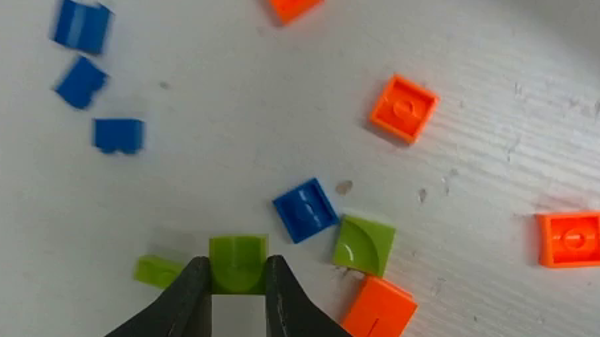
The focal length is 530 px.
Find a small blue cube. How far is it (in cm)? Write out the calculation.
Location: (303, 208)
Opposite edges: (294, 189), (317, 233)
Apparent size = √((317 − 294)² + (233 − 189)²) = 50 px
Actual size ≈ 1.5 cm
Distance = focal length × actual size / apparent size = 530 × 1.5 / 50 = 15.9 cm
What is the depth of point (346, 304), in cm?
16.9
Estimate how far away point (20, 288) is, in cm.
19.0
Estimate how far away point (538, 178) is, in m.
0.158
